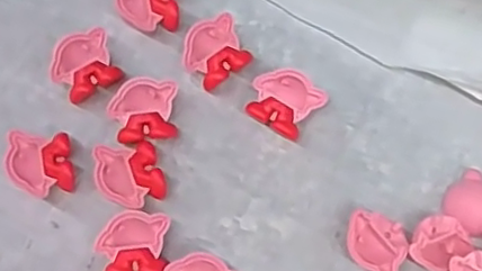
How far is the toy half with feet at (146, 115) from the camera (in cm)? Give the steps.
Edges: (107, 109), (172, 109)
Physical size ≈ 3.5 cm
Apparent size = 172 − 107 = 65 px
Focal length ≈ 670 px
Depth = focal length × physical size / apparent size = 670 × 3.5 / 65 = 36.1 cm
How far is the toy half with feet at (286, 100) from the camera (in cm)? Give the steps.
Edges: (256, 77), (306, 117)
Physical size ≈ 3.5 cm
Apparent size = √((306 − 256)² + (117 − 77)²) = 64 px
Depth = focal length × physical size / apparent size = 670 × 3.5 / 64 = 36.6 cm
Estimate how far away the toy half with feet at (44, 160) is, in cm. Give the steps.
Edges: (4, 165), (73, 165)
Physical size ≈ 3.6 cm
Apparent size = 73 − 4 = 69 px
Depth = focal length × physical size / apparent size = 670 × 3.6 / 69 = 35.0 cm
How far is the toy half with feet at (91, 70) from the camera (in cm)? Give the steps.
Edges: (52, 79), (109, 52)
Physical size ≈ 3.5 cm
Apparent size = √((109 − 52)² + (79 − 52)²) = 63 px
Depth = focal length × physical size / apparent size = 670 × 3.5 / 63 = 37.2 cm
